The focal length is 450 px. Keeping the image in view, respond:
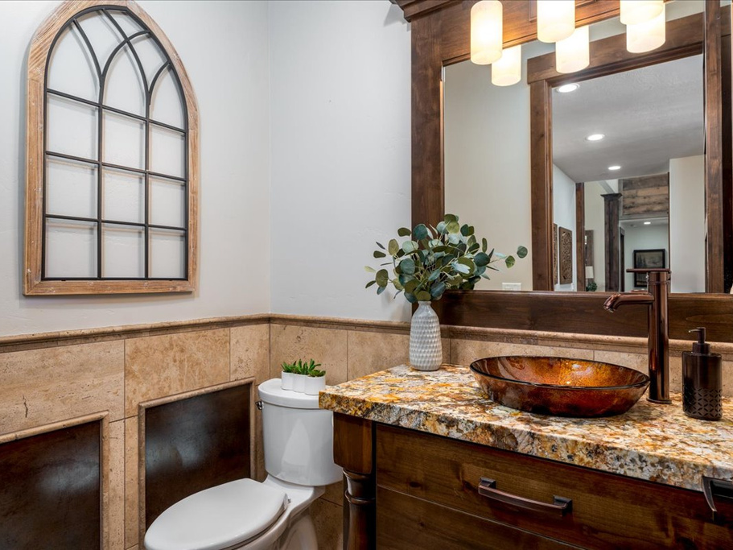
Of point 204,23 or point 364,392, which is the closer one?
point 364,392

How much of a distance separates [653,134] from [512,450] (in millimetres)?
952

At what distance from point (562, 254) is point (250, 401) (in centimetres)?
137

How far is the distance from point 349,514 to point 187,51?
1.70 m

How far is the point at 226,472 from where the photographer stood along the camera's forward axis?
1807 mm

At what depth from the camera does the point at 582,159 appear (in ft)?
4.39

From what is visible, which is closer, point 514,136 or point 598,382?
point 598,382

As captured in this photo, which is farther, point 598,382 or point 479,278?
point 479,278

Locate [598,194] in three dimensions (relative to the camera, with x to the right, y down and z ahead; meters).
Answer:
(0.67, -0.23, 1.31)

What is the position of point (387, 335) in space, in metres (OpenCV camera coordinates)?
(0.08, 0.22, 1.66)

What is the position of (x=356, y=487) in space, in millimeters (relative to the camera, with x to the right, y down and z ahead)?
(-25, 532, 1120)

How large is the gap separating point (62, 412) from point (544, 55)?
6.01ft

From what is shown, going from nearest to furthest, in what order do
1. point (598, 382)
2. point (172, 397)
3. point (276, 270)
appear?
point (598, 382) → point (172, 397) → point (276, 270)

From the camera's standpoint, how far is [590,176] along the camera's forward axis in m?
1.32

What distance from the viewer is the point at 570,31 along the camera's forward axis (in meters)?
1.31

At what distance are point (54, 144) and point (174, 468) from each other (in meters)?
1.17

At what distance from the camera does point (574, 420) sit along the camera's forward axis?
3.04ft

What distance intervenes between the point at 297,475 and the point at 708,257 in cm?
142

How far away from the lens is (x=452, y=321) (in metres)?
1.52

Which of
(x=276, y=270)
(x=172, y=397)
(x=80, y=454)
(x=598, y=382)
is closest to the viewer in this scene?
(x=598, y=382)

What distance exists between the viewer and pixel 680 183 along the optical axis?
1.20m

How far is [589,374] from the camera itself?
1171 mm

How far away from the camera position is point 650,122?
1.25 m
